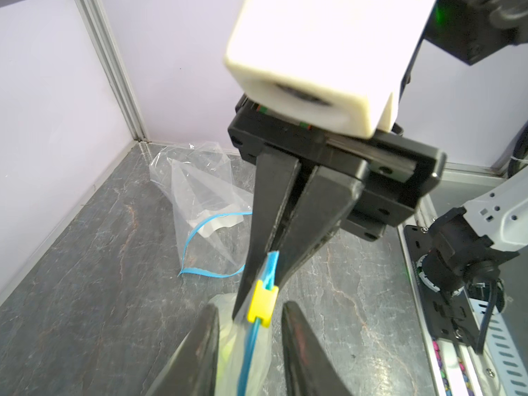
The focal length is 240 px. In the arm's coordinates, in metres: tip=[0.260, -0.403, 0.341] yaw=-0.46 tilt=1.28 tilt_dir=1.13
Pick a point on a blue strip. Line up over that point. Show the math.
Blue strip: pixel (194, 270)
Spot straight below the gripper: below the image
Offset right in the image: about -0.112 m
Offset up in the image: about 0.180 m
Image right, in the arm's axes = (cos(yaw), sin(yaw)) = (cos(-0.46), sin(-0.46)) = (0.896, -0.444)
Image up, in the arm's axes = (-sin(yaw), cos(yaw)) = (0.444, 0.896)
Move = offset right * image right + offset up * image up = -0.112 * (0.896, -0.444) + 0.180 * (0.444, 0.896) = (-0.020, 0.211) m
New position = tip + move = (0.260, -0.403) + (-0.020, 0.211) = (0.240, -0.192) m
Distance to move = sqrt((-0.020)^2 + 0.211^2) = 0.212 m
Lined up before moving (within 0.02 m)? 0.212 >= 0.02, so no
